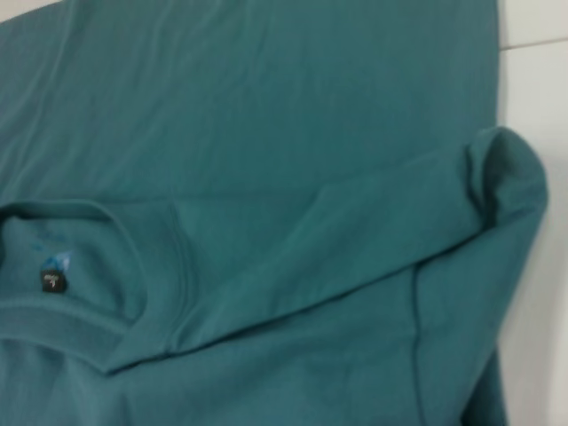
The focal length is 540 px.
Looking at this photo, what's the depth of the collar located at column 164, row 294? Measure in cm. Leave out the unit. 30.1
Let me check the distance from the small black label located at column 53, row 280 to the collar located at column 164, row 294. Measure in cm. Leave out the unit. 8.7
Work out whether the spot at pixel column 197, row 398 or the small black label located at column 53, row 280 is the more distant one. small black label located at column 53, row 280
